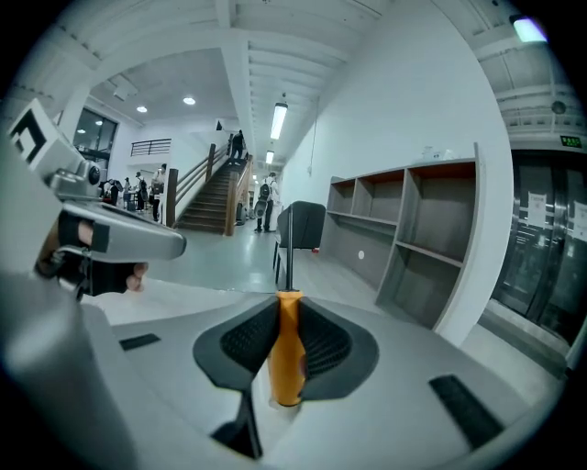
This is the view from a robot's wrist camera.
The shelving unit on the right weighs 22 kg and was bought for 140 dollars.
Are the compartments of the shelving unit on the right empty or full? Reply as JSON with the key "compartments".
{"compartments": "empty"}
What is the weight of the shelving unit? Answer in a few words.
22 kg
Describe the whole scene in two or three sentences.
A wide, fisheye view shows a gripper holding a tool with an orange handle inside a large white-walled indoor space. A staircase and several people are in the background, with a shelving unit on the right. Part of another pale device, with a hand on it, is at the left.
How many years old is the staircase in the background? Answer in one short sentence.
I can't tell the staircase's age from the photo.
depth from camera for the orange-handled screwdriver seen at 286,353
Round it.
about 9 cm
